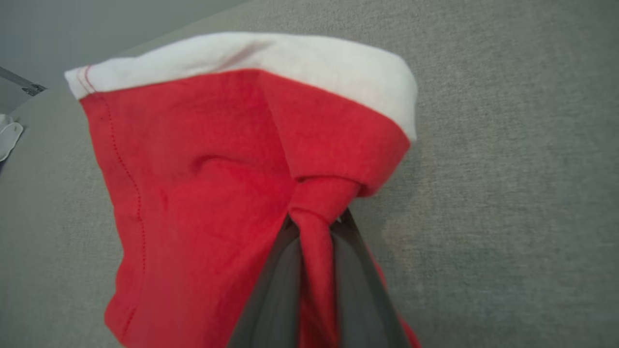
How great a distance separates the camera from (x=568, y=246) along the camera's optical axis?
92mm

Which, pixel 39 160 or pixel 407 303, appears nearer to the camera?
pixel 407 303

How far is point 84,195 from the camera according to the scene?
206 mm

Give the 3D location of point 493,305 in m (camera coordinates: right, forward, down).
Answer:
(0.076, 0.095, 0.054)

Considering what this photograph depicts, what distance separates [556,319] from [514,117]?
8.7cm

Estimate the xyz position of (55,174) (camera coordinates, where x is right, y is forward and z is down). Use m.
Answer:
(-0.263, 0.237, 0.000)

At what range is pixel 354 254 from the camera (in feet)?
0.24

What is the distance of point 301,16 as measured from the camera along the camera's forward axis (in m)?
0.19

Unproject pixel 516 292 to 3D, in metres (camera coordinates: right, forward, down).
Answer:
(0.084, 0.094, 0.048)

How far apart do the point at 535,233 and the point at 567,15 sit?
12.1 cm

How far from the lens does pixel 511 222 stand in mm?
101

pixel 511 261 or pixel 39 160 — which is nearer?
pixel 511 261

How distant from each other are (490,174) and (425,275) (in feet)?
0.18

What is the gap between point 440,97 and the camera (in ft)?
0.41

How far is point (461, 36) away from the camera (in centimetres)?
13.4

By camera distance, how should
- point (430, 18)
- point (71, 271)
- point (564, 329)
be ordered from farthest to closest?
1. point (71, 271)
2. point (430, 18)
3. point (564, 329)

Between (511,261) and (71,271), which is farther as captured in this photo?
(71,271)

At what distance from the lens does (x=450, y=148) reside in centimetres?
11.7

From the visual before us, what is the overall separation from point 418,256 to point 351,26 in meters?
0.15

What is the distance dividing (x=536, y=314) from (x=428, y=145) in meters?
0.08

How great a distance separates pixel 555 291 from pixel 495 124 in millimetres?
74

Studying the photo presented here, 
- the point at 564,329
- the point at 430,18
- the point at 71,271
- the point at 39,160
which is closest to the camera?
the point at 564,329

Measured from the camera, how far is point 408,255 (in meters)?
0.11
